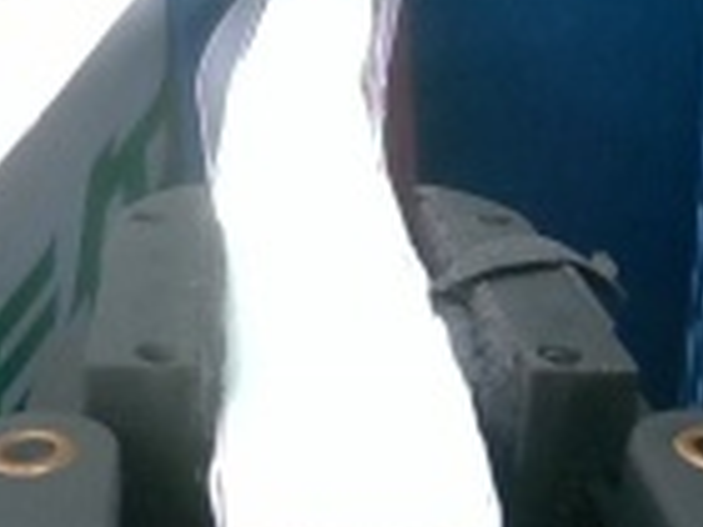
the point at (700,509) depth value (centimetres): 6.8
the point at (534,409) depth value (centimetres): 7.6
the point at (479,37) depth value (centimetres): 25.2
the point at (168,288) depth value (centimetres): 8.4
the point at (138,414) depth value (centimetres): 7.5
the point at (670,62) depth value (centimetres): 24.9
